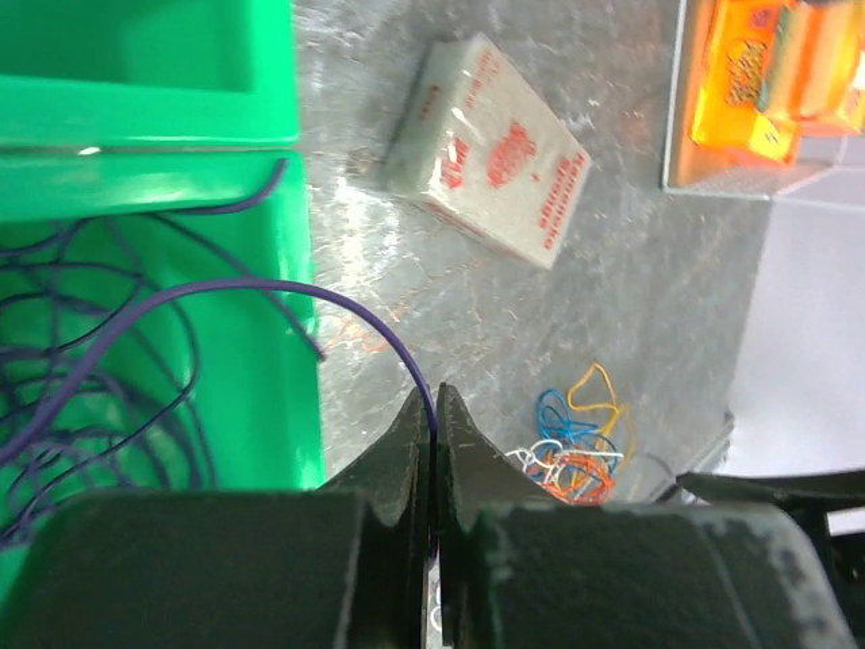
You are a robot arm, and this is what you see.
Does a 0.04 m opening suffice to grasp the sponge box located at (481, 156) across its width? No
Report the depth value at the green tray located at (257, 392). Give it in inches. 5.5 in
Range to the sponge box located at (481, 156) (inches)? 9.0 in
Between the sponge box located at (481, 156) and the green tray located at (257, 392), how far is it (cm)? 14.3 cm
